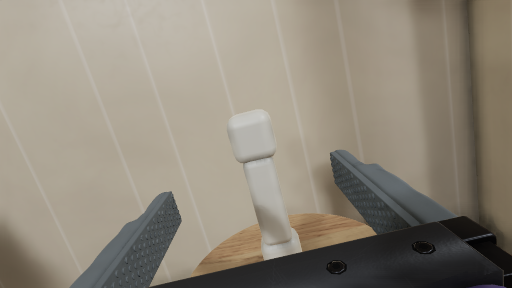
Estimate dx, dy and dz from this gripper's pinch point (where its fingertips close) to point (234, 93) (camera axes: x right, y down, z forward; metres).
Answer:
(-0.044, -0.138, 0.379)

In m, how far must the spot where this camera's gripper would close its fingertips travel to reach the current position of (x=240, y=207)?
0.460

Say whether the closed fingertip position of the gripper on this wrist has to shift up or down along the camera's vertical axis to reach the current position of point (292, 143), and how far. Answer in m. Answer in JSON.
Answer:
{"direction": "up", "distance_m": 0.031}

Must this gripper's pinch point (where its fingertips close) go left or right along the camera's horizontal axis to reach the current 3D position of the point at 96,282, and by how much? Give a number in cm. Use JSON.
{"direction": "left", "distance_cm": 5.9}

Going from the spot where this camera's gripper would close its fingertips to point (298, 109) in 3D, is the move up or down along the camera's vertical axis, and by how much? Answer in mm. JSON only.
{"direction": "up", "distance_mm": 105}

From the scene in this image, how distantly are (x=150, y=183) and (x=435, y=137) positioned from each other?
0.655 metres

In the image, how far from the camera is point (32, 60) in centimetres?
54.1

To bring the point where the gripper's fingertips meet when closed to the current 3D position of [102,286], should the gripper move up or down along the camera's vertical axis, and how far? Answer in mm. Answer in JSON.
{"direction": "down", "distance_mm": 23}

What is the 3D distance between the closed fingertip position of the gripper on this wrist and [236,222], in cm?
48.1

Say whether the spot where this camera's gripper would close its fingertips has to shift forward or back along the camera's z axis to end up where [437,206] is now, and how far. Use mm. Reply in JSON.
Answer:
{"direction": "back", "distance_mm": 91}

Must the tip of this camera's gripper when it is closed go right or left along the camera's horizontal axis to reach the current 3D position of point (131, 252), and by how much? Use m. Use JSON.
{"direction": "left", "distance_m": 0.055}

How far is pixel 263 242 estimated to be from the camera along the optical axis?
32.2cm

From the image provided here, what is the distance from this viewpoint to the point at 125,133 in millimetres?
580

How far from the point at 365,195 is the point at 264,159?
6.69 inches

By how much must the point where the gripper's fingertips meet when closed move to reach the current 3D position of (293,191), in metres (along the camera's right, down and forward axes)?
(0.089, 0.081, 0.435)

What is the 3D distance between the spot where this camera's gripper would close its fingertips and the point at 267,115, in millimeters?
118

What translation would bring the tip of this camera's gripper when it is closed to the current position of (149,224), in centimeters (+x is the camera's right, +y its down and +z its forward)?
(-5.6, 1.3, -4.1)

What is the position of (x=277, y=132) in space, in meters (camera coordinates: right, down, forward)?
(0.048, -0.025, 0.584)

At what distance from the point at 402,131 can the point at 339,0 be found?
0.310 meters

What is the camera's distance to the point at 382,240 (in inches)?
2.66
